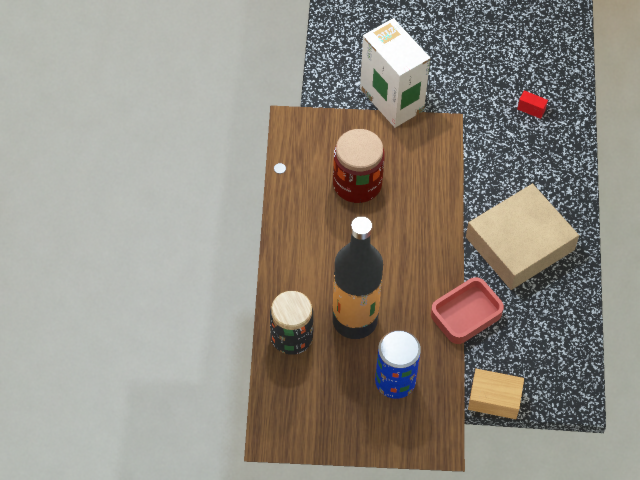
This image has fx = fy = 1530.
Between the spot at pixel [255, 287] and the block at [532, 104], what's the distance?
about 1.09 m
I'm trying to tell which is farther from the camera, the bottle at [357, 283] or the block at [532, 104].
the block
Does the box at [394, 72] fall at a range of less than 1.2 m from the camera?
nope
